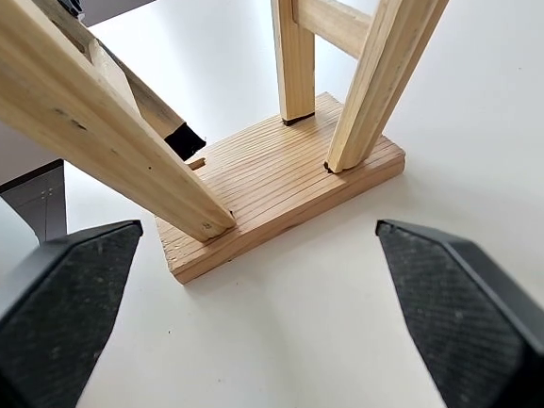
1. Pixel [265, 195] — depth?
25.8 centimetres
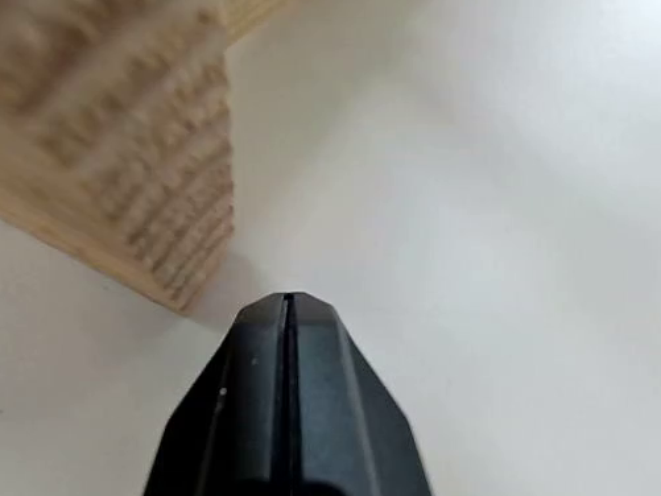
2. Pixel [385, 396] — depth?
6.1 centimetres
